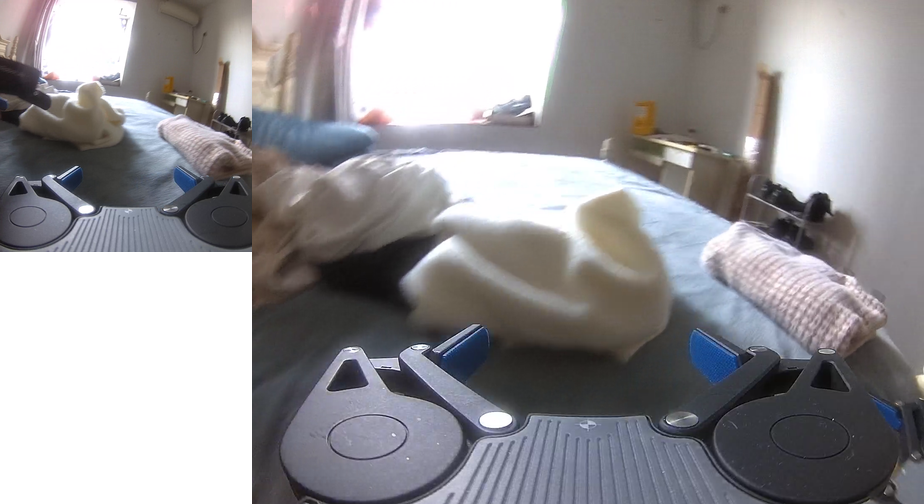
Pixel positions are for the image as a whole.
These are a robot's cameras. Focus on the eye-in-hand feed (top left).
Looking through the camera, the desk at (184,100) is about 169.1 cm away.
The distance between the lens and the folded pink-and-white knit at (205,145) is 24.3 cm.
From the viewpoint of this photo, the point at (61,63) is 237.7 cm away.
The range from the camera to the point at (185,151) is 27.6 cm.
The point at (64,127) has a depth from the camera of 22.9 cm.
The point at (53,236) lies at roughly 3.7 cm from the camera.
